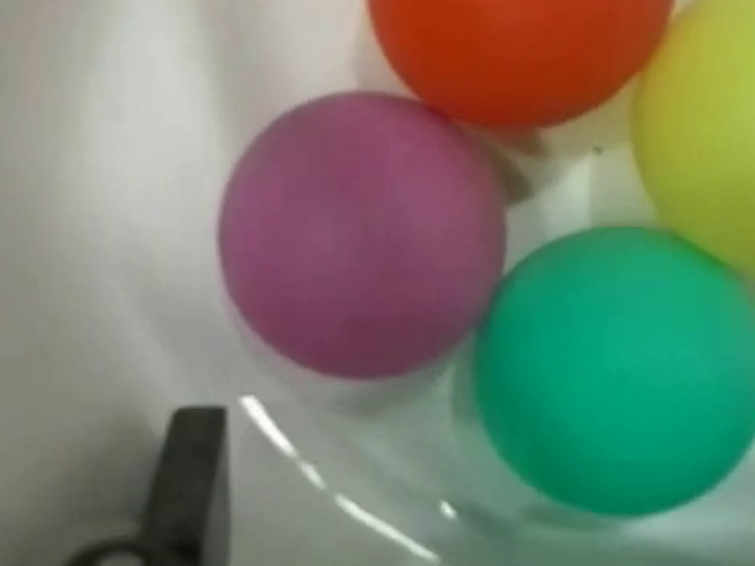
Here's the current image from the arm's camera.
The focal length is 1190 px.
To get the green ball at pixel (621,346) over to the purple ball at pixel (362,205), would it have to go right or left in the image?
Left

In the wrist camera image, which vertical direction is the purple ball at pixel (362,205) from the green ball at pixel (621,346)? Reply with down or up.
Up

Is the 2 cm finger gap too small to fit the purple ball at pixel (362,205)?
Yes

